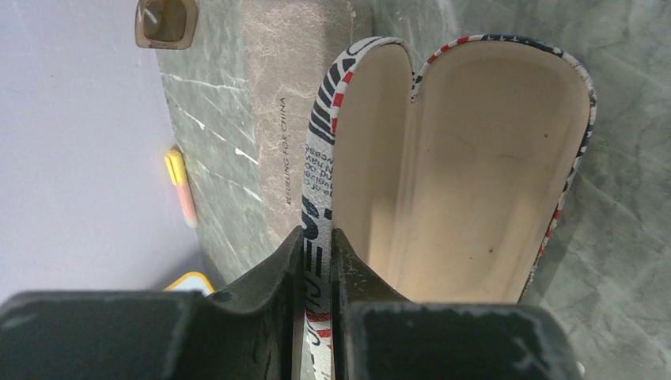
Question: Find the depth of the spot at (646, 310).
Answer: 121mm

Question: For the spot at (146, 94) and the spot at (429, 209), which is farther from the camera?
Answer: the spot at (146, 94)

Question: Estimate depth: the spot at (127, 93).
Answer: 385mm

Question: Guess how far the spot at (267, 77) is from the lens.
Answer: 181mm

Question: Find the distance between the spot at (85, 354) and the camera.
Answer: 31mm

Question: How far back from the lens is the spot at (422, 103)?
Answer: 133mm

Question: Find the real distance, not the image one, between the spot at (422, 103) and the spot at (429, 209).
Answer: 52mm

